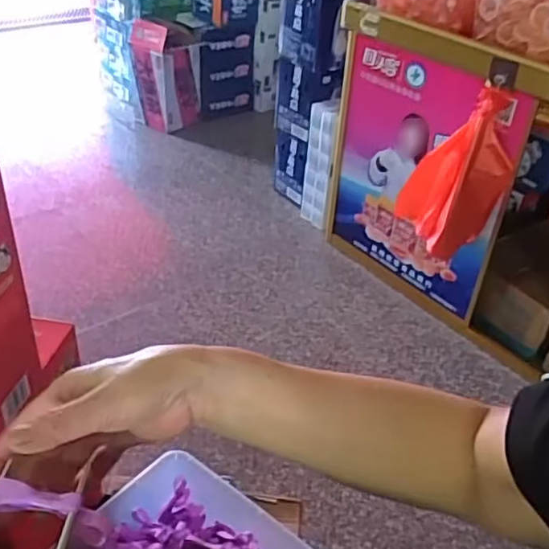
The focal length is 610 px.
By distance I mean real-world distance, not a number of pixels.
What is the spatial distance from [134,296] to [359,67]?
908mm

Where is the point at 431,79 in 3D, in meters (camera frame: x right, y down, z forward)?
(0.396, -0.493, 1.550)

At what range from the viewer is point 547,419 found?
31.6cm

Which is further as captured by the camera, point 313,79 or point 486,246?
point 313,79

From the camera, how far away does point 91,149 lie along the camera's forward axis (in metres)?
2.631

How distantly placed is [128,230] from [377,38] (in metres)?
1.035

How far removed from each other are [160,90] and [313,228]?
44.07 inches

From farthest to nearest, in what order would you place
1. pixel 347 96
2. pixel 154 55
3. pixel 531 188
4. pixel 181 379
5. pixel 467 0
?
pixel 154 55 → pixel 531 188 → pixel 347 96 → pixel 467 0 → pixel 181 379

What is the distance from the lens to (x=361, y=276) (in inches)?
75.20

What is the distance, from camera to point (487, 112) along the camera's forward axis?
1391mm

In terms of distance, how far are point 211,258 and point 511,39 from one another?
1.061 m

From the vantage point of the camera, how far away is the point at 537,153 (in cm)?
211.9

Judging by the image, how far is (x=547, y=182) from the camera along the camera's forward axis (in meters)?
2.132

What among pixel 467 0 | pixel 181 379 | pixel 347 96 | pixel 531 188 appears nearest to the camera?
pixel 181 379

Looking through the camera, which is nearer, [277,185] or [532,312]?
[532,312]

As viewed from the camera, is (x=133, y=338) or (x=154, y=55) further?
(x=154, y=55)

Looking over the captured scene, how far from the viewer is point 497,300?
5.502ft

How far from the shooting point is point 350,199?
6.323ft

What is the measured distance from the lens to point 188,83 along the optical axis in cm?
278.9

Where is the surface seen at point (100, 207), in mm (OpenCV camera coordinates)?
(-621, -238, 2197)

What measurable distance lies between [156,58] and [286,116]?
0.829 meters

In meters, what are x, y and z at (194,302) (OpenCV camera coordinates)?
(-0.231, 0.081, 1.766)

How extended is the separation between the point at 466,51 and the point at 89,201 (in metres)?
1.388
